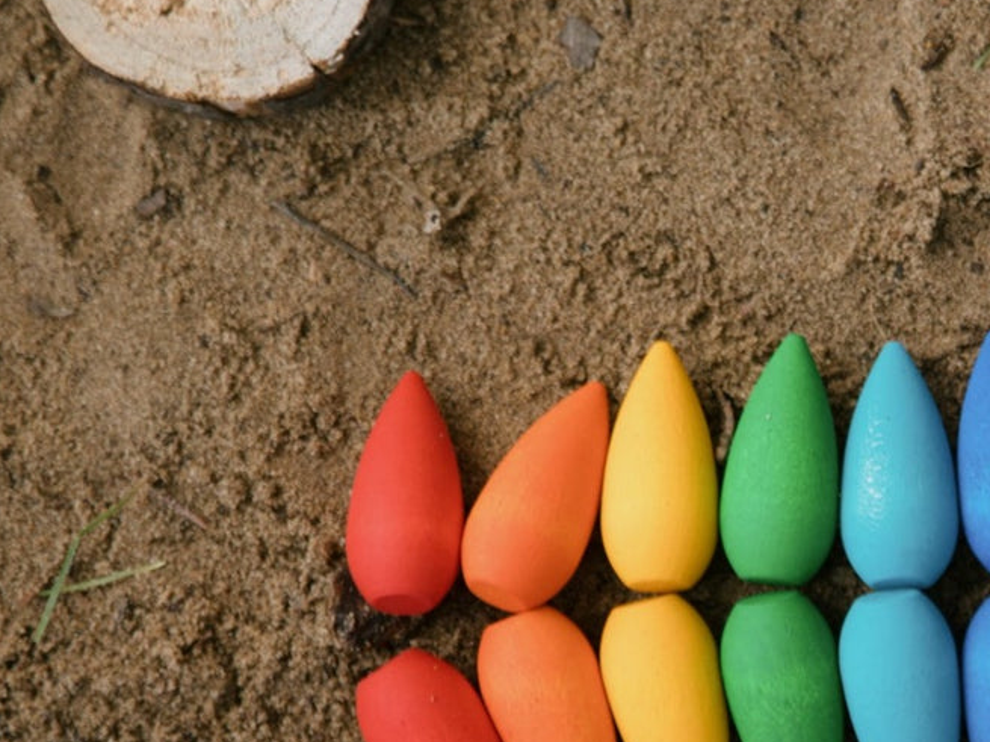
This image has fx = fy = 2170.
- the yellow wooden cone located at (659, 481) distance to camera: 32.9 centimetres
- the green wooden cone located at (782, 473) camera distance: 32.8 centimetres
- the spot at (192, 245) camera distance: 34.5 centimetres
- distance from camera to the spot at (624, 635): 33.2 centimetres
- viewer distance to the spot at (653, 153): 34.3 centimetres
- the spot at (757, 277) z-depth: 34.1 centimetres
- point-to-point distance the yellow wooden cone located at (659, 481)–the green wooden cone located at (782, 473): 1.9 centimetres
